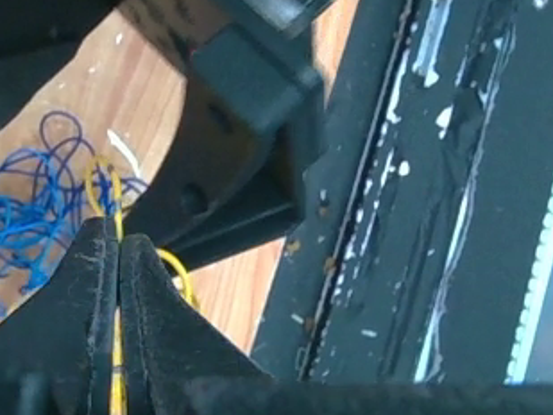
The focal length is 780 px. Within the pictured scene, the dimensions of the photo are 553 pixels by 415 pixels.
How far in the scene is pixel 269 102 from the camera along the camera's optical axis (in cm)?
14.4

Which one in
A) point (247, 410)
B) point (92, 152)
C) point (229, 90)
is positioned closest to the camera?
point (247, 410)

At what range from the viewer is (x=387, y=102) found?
0.517 meters

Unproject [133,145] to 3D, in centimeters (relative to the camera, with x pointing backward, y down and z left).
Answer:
(-46.5, -3.7, 8.8)

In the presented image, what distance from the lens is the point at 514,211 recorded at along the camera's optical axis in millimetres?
529

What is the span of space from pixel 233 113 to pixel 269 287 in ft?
1.138

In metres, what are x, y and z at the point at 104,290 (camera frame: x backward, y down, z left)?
(-0.106, 0.012, 0.024)

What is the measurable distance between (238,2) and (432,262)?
38.8cm

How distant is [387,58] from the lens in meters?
0.521

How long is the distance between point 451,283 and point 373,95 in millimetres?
127

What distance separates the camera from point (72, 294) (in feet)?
0.333

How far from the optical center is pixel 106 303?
0.329ft

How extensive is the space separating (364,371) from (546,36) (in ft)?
0.823

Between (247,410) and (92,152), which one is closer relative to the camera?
(247,410)

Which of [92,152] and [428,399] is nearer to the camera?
[428,399]

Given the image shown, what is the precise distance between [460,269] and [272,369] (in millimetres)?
133

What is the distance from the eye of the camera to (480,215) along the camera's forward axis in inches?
20.56

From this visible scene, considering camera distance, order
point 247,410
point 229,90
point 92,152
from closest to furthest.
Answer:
point 247,410 → point 229,90 → point 92,152

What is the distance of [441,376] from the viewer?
50.5 cm

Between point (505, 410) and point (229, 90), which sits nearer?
point (505, 410)

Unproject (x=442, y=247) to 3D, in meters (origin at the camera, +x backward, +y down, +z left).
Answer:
(-0.516, 0.024, -0.100)

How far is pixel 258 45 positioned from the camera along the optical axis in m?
0.144
